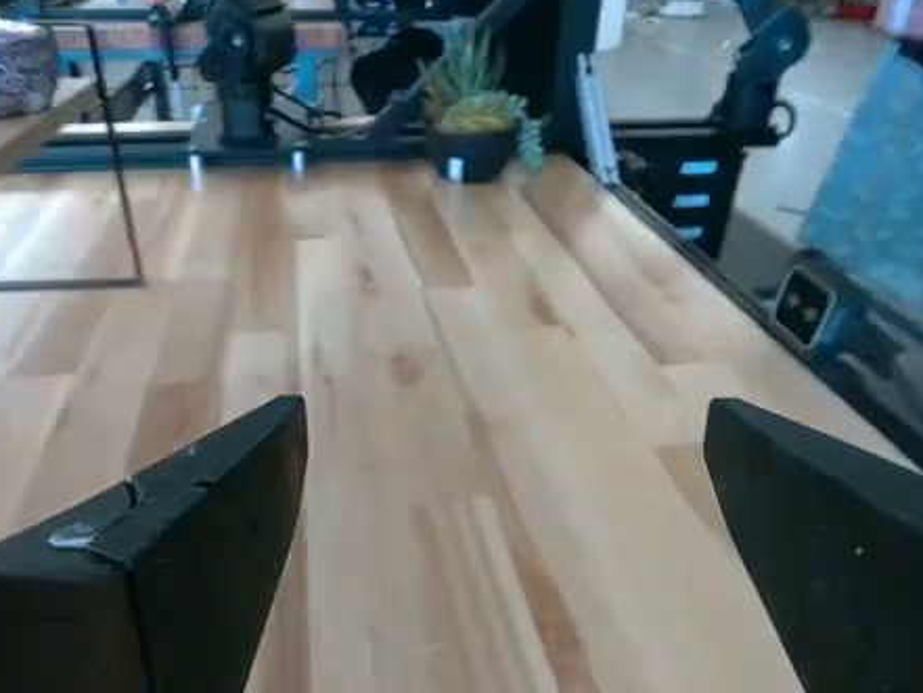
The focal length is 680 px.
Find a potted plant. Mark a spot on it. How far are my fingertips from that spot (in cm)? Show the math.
Where the fingertips would meet: at (509, 439), depth ≈ 11.0 cm
Potted plant: at (480, 126), depth ≈ 68.0 cm
Ahead = object depth − fingertip depth = 68.0 − 11.0 = 57.0 cm
Right of the fingertips ≈ 2.4 cm
Down from the fingertips ≈ -21.4 cm
Total distance = √(ahead² + right² + down²) = √(57.0² + 2.4² + (-21.4)²) = 60.9 cm
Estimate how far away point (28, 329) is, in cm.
44.6
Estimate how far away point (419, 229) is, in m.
0.611
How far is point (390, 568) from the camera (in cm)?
29.6
